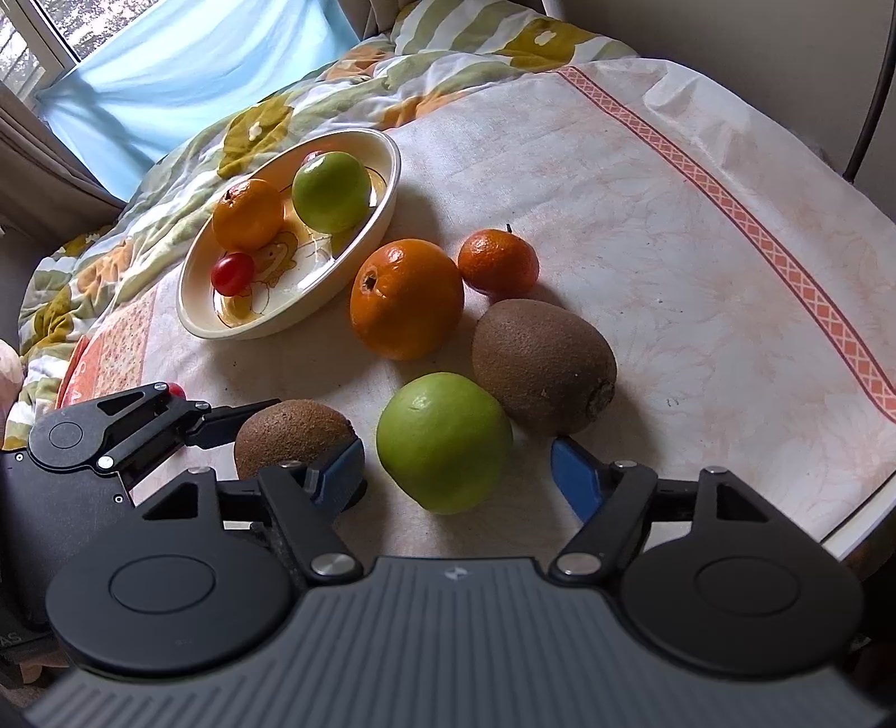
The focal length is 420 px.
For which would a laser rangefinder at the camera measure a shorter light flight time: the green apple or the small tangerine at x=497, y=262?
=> the green apple
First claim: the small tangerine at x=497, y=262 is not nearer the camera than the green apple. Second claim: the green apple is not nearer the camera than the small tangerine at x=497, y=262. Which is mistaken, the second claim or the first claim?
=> the second claim
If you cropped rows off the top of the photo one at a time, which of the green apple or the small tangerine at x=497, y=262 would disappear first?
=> the small tangerine
